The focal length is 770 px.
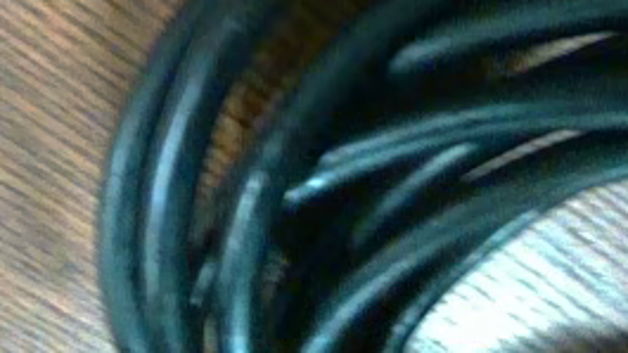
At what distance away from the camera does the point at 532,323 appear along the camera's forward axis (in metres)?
0.113

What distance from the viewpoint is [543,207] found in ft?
0.294

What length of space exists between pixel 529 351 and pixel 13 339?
7.6 cm

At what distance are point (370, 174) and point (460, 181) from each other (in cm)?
1.0

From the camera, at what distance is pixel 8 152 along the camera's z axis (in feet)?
0.322

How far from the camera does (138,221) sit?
0.090 m

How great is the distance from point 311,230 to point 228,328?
16 mm

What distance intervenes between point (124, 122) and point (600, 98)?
0.052 metres

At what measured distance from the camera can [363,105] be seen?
8.7 cm

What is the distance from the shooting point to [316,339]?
0.316 feet

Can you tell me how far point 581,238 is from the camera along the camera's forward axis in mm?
107

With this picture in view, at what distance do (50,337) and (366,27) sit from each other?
6.7cm

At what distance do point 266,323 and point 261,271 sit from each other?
1.0 centimetres

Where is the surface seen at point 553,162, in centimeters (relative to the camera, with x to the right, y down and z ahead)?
(2.6, -0.2, 8.7)

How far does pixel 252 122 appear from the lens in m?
0.094

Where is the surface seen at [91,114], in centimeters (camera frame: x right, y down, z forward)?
(-2.8, -0.8, 9.6)

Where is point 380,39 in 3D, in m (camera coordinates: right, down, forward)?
(0.007, -0.015, 0.083)

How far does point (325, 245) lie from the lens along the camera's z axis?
95 millimetres
